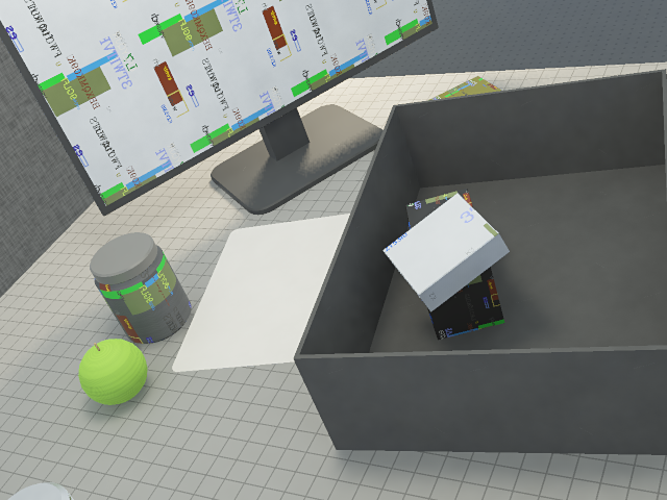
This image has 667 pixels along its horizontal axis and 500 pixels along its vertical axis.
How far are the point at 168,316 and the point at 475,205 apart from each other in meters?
0.372

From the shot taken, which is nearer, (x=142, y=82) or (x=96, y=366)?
(x=96, y=366)

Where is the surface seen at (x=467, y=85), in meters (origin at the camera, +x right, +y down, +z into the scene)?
(0.179, -0.220, 1.164)

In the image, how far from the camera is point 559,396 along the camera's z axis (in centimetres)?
67.0

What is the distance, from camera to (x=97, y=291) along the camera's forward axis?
1.118 m

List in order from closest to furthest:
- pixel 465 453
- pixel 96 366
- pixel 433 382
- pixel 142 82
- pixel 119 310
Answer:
1. pixel 433 382
2. pixel 465 453
3. pixel 96 366
4. pixel 119 310
5. pixel 142 82

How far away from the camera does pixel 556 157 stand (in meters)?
0.995

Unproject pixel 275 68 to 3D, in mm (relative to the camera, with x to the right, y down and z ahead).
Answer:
(-76, -238, 1149)

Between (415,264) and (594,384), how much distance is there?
208mm

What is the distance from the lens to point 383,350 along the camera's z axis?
2.853ft

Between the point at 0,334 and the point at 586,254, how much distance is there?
2.351ft

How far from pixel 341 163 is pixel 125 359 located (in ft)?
1.355

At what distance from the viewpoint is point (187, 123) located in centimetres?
111.8

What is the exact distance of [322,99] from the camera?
1348 mm

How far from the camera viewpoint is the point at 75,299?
111.8 centimetres

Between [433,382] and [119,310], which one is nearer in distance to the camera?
[433,382]

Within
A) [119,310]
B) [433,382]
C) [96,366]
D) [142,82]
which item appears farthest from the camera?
[142,82]

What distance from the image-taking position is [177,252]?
113.2 centimetres

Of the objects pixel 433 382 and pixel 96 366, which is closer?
pixel 433 382

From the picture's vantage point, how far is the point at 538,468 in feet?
2.330

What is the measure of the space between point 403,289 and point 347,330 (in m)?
0.129

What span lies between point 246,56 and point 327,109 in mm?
204

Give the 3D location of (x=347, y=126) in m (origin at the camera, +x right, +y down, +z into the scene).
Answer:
(0.020, -0.175, 1.236)
